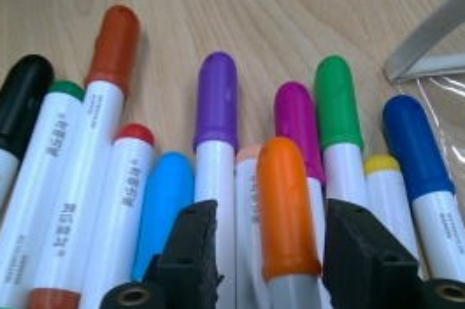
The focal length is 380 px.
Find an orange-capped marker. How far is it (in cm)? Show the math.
Position in the image: (290, 269)
Edges: (266, 278), (320, 273)
Size in pixels = √((320 - 266)² + (278 - 273)²) = 54 px
True size ≈ 1.5 cm
Distance = focal length × true size / size in pixels = 380 × 1.5 / 54 = 10.6 cm
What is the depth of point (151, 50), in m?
0.175
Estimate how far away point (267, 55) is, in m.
0.178
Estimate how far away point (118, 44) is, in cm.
15.5
